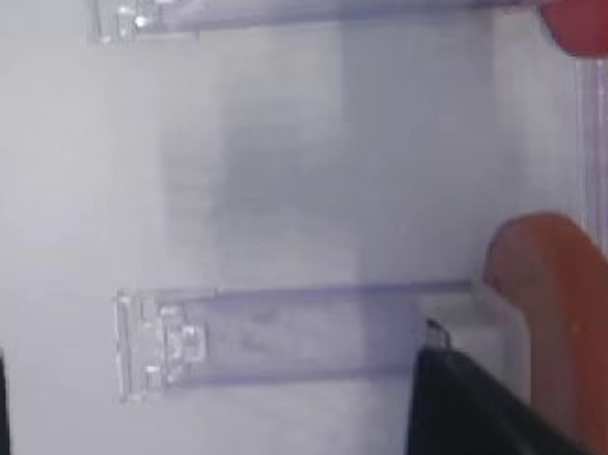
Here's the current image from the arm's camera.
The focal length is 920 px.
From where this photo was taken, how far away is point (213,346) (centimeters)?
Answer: 32.9
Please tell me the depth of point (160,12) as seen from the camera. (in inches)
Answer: 12.1
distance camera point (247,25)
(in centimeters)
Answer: 31.1
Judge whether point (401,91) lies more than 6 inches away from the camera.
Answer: Yes.
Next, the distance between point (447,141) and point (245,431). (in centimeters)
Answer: 12.5
